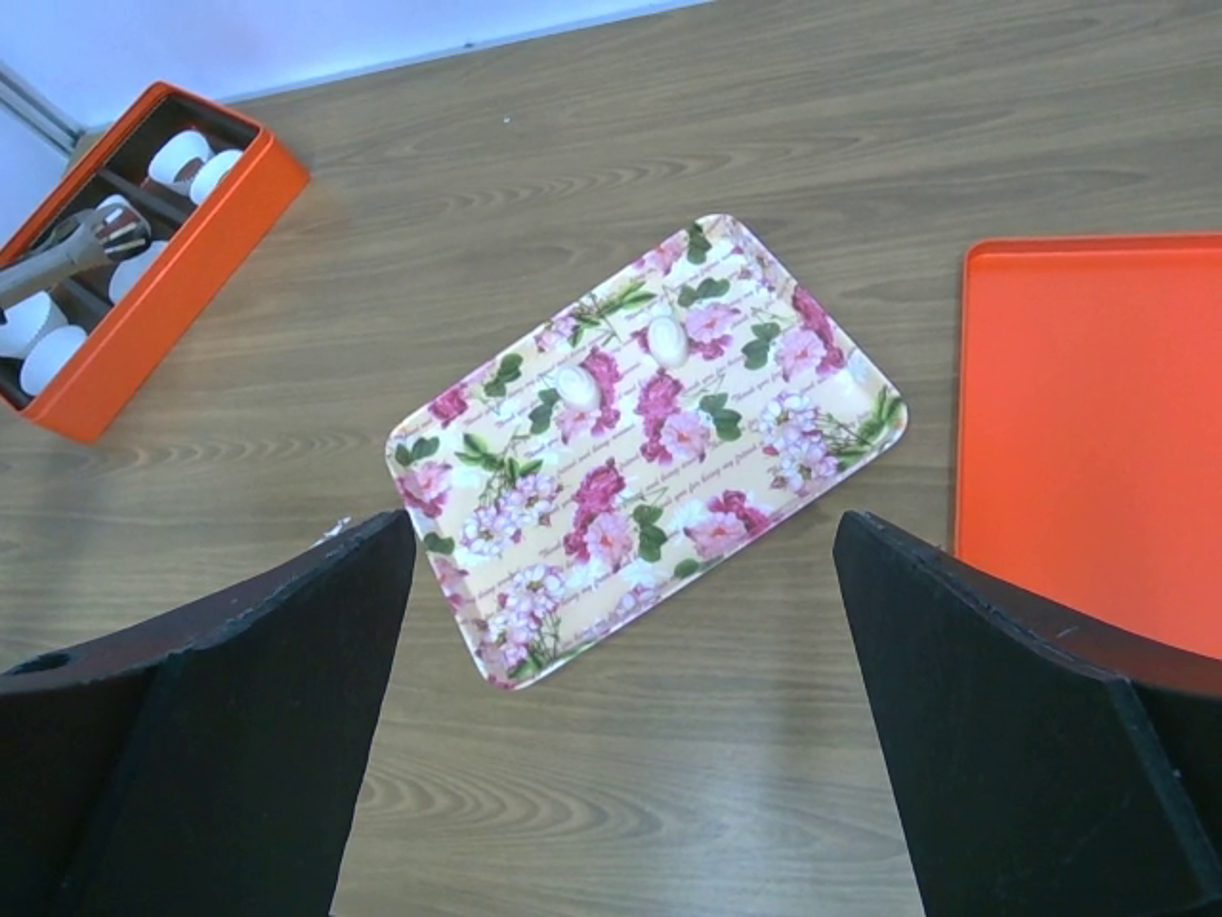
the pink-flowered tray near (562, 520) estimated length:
296mm.
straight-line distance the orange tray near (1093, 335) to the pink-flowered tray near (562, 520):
332mm.
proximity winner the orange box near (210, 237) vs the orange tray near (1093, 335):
The orange tray.
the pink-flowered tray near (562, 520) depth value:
478mm.
